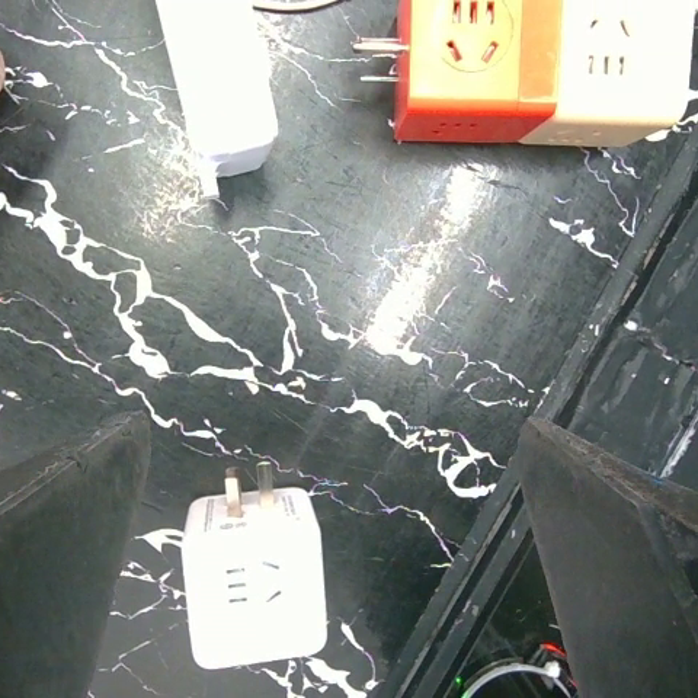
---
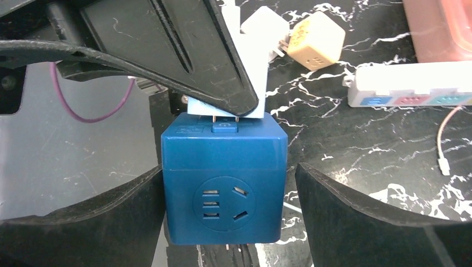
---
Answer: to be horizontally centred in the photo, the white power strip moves left.
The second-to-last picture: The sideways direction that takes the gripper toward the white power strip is left.
